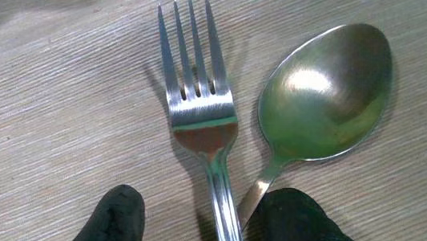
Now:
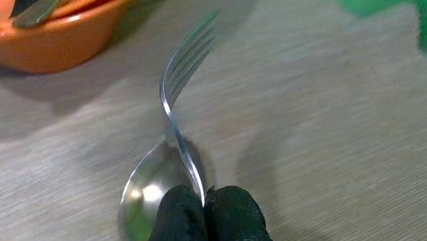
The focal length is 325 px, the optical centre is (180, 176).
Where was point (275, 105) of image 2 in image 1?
out of view
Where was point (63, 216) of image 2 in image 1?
[143, 85]
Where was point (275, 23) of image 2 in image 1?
out of view
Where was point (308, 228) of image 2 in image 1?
out of view
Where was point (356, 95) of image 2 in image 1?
out of view
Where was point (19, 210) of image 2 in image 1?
[91, 78]
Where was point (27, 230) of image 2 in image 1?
[101, 99]
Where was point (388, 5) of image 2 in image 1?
out of view
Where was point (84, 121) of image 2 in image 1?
out of view
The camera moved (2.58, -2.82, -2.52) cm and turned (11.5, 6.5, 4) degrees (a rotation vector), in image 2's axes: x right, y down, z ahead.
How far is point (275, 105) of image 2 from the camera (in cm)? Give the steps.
Match in image 1: out of view, so can't triangulate
Depth by eye: about 19.0 cm
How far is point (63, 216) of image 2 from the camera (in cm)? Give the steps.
Match in image 1: (143, 85)
Lens distortion: small
Corrected for the turn = (143, 85) rotated by (-11.5, -6.5, -4) degrees = (103, 155)
Shift in y = 155 - 216 = -61 px
Pixels from centre = 155 - 176 = -21 px
Depth = (focal length * move down - pixels from centre * move ahead) / shift = (325 * (-2.82) - (-21) * (-2.52)) / (-61) = (-916.5 - 52.92) / (-61) = -969.42 / (-61) = 15.9 cm
